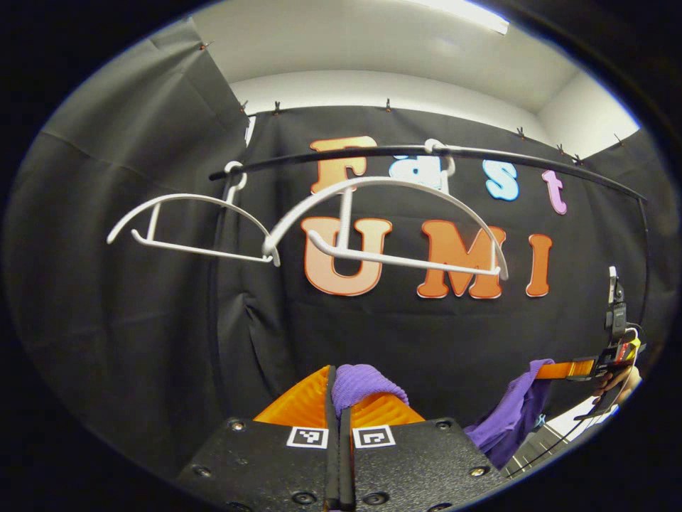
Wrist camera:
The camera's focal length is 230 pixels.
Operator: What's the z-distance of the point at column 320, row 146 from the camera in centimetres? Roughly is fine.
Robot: 84 centimeters.
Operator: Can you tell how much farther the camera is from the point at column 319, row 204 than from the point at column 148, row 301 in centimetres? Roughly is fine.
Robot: 43 centimeters.
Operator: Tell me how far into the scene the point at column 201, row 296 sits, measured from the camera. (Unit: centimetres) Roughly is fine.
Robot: 59 centimeters.
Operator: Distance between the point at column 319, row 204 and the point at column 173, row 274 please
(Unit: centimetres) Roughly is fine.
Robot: 55 centimeters.
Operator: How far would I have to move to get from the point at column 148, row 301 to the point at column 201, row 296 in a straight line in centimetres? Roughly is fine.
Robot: 22 centimeters.
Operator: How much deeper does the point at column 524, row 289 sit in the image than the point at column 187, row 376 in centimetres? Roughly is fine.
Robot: 24 centimeters.
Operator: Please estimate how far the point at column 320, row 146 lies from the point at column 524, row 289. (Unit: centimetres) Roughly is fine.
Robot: 107 centimeters.
